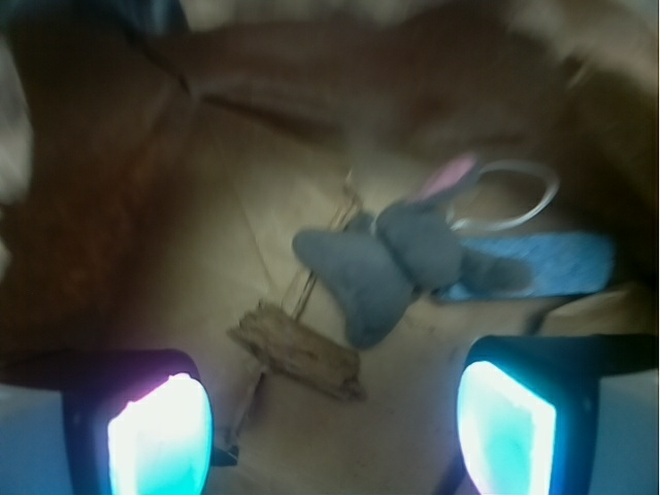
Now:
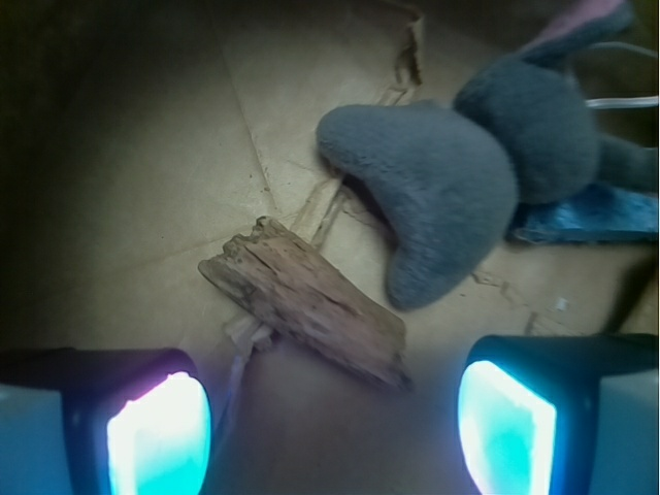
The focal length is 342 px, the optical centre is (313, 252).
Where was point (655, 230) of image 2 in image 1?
[535, 290]
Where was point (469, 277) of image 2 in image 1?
[404, 325]
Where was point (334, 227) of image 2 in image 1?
[311, 297]
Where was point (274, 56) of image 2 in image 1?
[265, 184]
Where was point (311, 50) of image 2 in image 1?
[289, 177]
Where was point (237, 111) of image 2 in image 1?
[246, 224]
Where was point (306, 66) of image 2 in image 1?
[287, 189]
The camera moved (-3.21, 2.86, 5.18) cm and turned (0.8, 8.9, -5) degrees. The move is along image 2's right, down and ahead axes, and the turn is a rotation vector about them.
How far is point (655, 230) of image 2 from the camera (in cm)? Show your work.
In image 1: (535, 290)
Lens distortion: too large to triangulate
Depth by eye ~ 8.3 cm
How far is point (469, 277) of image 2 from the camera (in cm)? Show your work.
In image 1: (404, 325)
Lens distortion: small
Without the rotation = (404, 325) rotated by (-0.8, -8.9, 5) degrees = (343, 333)
Disparity in x = 343 - 469 = -126 px
Pixels from centre = 343 - 313 = 30 px
Depth = (focal length * move right - pixels from centre * move ahead) / disparity = (342 * (-3.21) - 30 * 5.18) / (-126) = (-1097.82 - 155.4) / (-126) = -1253.22 / (-126) = 9.9 cm
